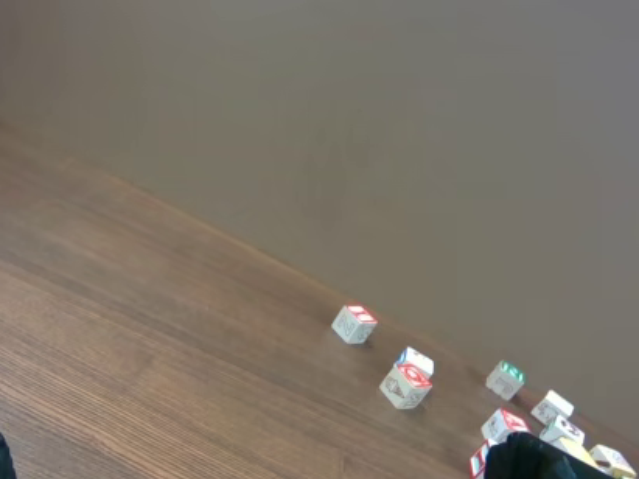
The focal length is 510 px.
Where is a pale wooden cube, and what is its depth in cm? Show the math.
Location: (353, 325)
Edges: (340, 311), (366, 337)
Apparent size = √((366 − 340)² + (337 − 311)²) = 37 px
Actual size ≈ 3.9 cm
Depth = focal length × actual size / apparent size = 510 × 3.9 / 37 = 53.8 cm
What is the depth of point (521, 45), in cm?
50.0
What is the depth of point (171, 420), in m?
0.339
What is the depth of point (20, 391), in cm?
30.6
